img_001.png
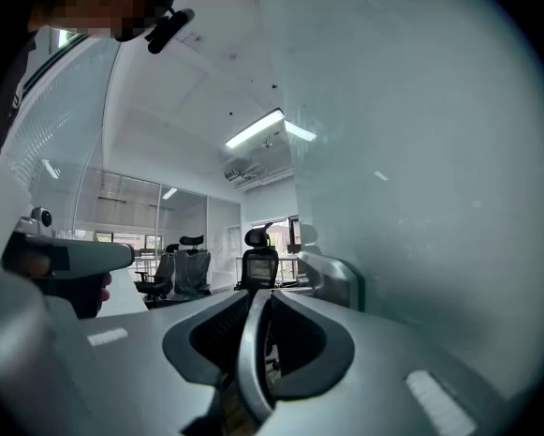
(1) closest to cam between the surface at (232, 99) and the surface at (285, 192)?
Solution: The surface at (232, 99) is closest.
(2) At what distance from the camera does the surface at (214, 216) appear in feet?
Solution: 12.1 feet, roughly.
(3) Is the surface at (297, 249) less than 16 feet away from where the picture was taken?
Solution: yes
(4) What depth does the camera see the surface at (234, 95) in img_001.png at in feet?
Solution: It's roughly 7.1 feet from the lens.
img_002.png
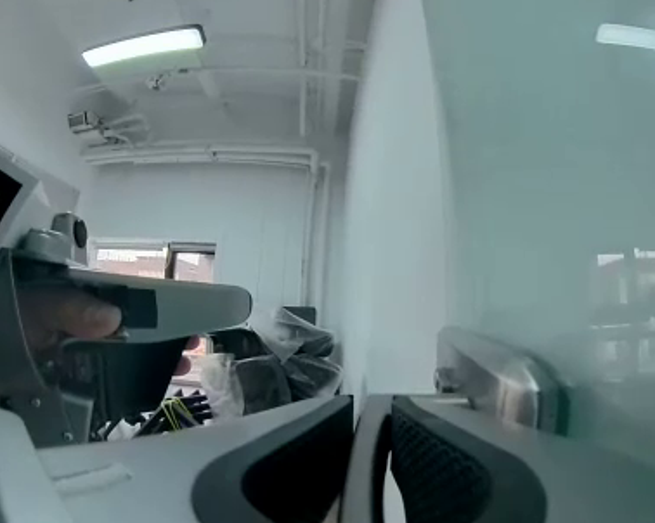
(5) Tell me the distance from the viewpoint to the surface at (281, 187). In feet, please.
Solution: About 11.2 feet from the camera.
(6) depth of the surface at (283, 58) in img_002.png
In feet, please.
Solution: 8.4 feet from the camera.
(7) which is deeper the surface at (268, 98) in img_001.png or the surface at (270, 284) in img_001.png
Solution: Probably the surface at (268, 98) in img_001.png.
